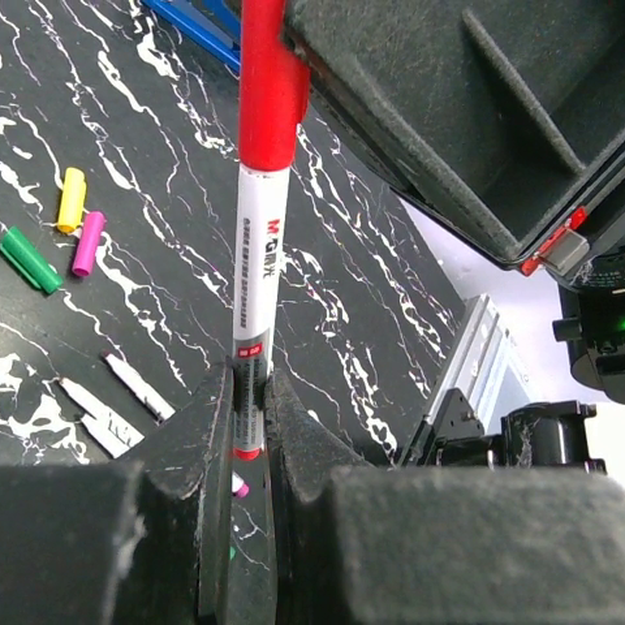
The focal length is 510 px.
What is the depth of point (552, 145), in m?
0.107
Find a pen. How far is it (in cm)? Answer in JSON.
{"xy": [257, 261], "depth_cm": 11.2}
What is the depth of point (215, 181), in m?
0.422
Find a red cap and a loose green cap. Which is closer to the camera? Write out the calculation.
Red cap: pixel (271, 78), depth ≈ 8.3 cm
Loose green cap: pixel (27, 259), depth ≈ 28.7 cm
Depths: 8.3 < 28.7
Closer: red cap
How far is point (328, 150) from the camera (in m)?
0.551
